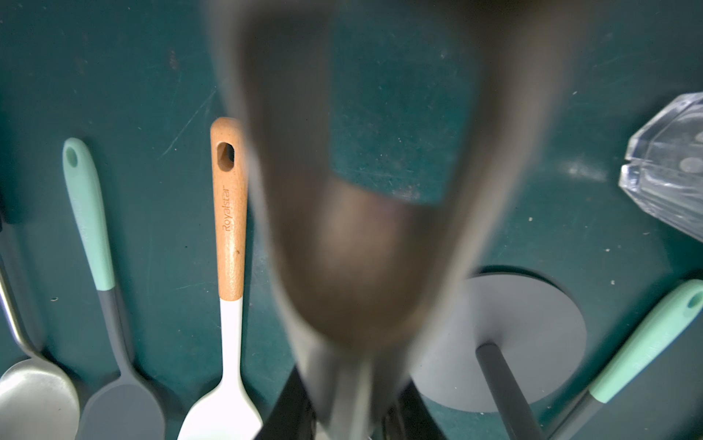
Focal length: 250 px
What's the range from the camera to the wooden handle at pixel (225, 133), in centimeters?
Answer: 14.2 centimeters
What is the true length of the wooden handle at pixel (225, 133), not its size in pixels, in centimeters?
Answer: 12.5 centimeters
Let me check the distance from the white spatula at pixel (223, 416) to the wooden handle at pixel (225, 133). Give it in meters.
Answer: 0.267 meters
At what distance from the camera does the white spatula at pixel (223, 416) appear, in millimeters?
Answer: 251 millimeters
